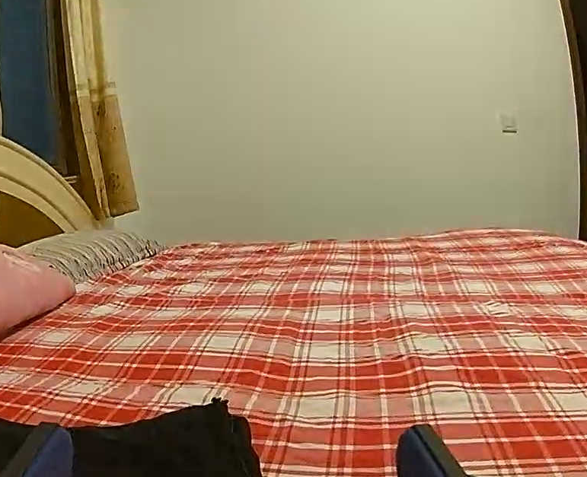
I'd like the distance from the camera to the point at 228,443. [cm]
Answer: 38.7 cm
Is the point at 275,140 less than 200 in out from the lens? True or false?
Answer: true
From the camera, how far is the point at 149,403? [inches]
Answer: 21.7 in
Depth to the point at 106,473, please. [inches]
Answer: 14.3 in
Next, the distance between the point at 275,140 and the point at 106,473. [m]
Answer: 2.151 m
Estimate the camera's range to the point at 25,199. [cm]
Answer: 147.3 cm
